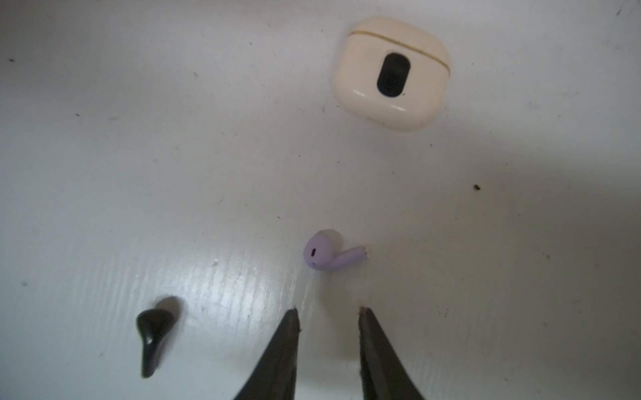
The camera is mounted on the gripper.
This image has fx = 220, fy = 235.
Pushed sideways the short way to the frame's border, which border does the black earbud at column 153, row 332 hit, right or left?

Left.

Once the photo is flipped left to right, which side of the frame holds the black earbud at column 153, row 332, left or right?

Right.

